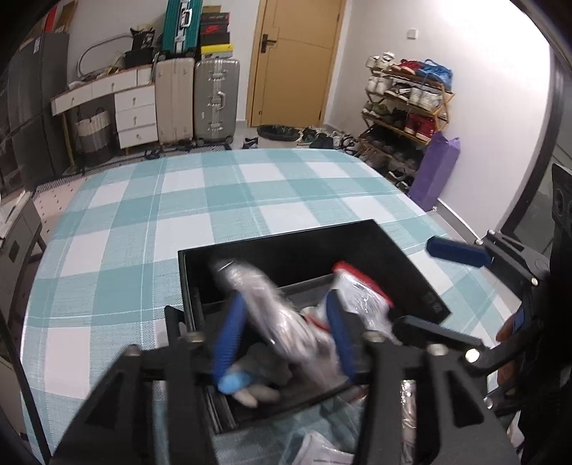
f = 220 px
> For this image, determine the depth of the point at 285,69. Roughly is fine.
177 centimeters.
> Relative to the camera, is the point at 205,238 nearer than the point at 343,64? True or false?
True.
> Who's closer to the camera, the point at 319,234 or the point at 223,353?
The point at 223,353.
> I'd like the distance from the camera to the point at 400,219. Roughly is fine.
35 centimeters.
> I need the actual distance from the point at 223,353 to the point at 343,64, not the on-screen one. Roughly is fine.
272 centimeters.
